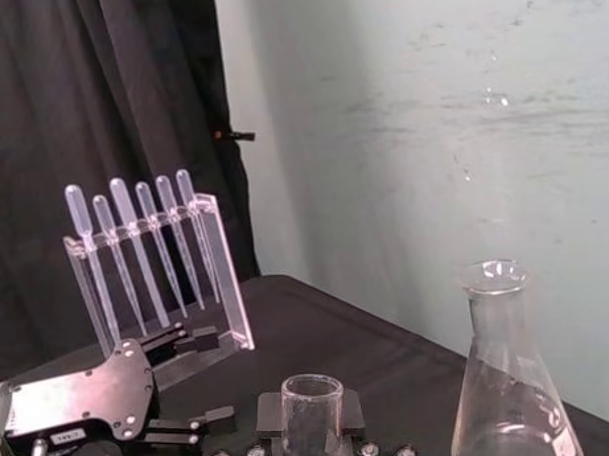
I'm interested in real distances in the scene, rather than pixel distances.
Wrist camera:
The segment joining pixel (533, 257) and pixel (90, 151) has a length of 83.9 cm.
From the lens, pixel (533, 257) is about 74.9 cm away.
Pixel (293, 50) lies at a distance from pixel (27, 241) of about 70.9 cm.
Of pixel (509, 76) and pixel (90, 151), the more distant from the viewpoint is pixel (90, 151).
